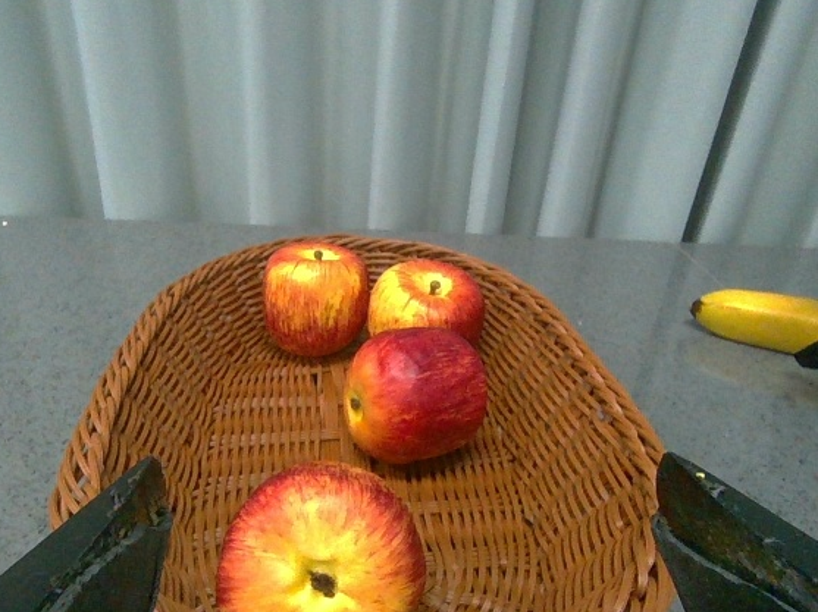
| the banana lateral position vs fingertips | Right by 304 mm |
| claw alignment to the wicker basket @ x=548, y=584 | Right by 73 mm, down by 134 mm |
| the wicker basket forward separation from the fingertips along the tool axis | 77 mm |
